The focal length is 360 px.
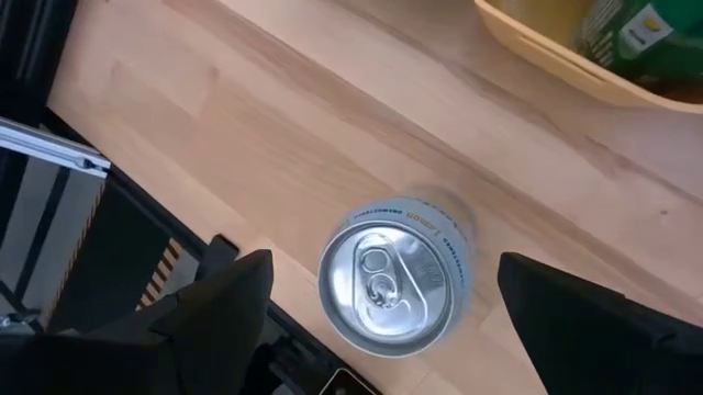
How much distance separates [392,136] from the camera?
247mm

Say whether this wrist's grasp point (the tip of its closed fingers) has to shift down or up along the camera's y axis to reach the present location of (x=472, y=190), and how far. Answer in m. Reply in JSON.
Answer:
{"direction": "up", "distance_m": 0.025}

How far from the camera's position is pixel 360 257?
0.131 m

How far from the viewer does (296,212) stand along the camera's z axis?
27.9cm

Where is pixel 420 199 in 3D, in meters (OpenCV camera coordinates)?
(0.047, -0.001, 0.245)

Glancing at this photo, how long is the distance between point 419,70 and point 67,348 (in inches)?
9.26

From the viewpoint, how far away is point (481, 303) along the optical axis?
24.0 cm

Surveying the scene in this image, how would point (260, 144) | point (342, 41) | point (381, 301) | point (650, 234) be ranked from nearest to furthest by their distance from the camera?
point (381, 301), point (650, 234), point (342, 41), point (260, 144)

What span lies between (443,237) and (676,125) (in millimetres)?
172

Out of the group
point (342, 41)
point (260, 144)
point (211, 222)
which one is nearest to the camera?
point (342, 41)

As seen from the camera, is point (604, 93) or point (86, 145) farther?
point (86, 145)

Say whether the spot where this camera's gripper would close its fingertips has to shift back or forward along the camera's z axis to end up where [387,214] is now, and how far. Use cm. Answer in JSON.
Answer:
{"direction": "forward", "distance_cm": 2.2}

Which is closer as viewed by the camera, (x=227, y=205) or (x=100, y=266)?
(x=227, y=205)

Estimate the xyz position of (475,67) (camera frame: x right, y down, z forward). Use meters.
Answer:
(0.078, -0.084, 0.225)

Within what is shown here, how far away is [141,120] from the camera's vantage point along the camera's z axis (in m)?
0.321

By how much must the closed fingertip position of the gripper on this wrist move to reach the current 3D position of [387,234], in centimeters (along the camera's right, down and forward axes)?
(0.2, -0.6, 1.9)

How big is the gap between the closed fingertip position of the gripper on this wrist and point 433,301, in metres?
0.028

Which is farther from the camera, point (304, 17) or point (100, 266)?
point (100, 266)

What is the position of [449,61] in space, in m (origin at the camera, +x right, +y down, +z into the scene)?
(0.064, -0.090, 0.230)

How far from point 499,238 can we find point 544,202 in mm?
35

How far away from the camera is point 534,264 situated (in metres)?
0.093

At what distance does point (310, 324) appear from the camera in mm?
286

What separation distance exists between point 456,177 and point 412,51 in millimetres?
89

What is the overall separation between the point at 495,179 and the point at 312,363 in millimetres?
199

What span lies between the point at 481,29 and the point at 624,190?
0.129m

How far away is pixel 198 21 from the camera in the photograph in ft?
0.950

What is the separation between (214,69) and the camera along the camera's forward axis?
0.289 m
